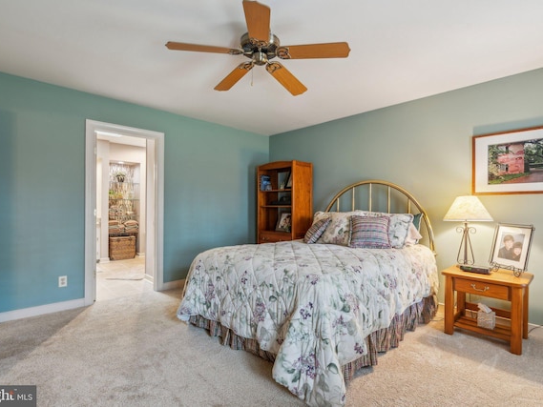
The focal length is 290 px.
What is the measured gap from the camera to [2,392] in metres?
1.75

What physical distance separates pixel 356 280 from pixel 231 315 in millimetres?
986

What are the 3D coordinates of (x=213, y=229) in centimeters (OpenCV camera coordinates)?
(-88, 39, 441)

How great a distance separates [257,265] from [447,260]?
86.0 inches

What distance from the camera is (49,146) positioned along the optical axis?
10.0 feet

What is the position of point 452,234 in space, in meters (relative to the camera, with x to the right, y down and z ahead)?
(1.93, 0.32, 3.04)

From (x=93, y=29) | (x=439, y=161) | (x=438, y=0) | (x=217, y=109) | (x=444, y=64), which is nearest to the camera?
(x=438, y=0)

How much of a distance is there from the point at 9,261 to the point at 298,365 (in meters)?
2.95

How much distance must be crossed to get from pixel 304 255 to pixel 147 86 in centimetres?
238

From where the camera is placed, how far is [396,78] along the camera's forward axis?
109 inches

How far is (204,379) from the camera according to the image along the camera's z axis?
1867mm

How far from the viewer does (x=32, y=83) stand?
2.95m

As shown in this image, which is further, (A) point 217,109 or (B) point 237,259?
(A) point 217,109

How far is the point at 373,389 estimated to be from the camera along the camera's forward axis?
1745mm

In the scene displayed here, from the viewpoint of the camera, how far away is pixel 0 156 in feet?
9.16

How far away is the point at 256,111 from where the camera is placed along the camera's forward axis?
380 centimetres

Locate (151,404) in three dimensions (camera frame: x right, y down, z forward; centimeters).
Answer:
(-67, 113, 163)

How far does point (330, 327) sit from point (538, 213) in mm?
2292

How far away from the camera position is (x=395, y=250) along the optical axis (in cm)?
268

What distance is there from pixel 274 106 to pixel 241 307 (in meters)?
2.47

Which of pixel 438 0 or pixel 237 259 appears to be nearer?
pixel 438 0

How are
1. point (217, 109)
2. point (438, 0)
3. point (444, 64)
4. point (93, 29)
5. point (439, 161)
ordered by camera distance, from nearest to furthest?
point (438, 0), point (93, 29), point (444, 64), point (439, 161), point (217, 109)
